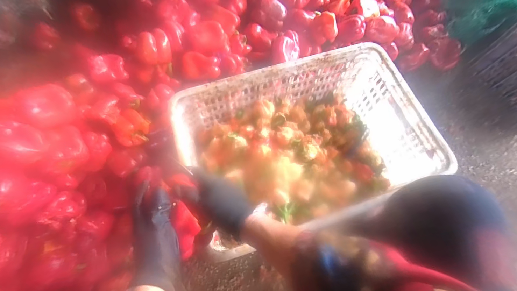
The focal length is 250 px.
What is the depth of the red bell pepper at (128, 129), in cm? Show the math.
Endpoints: (130, 108), (130, 146)
True span ≈ 9.8 cm
Apparent span = 146 - 108 = 38 px
Depth = focal length · true span / apparent span = 250 · 9.8 / 38 = 64.5 cm
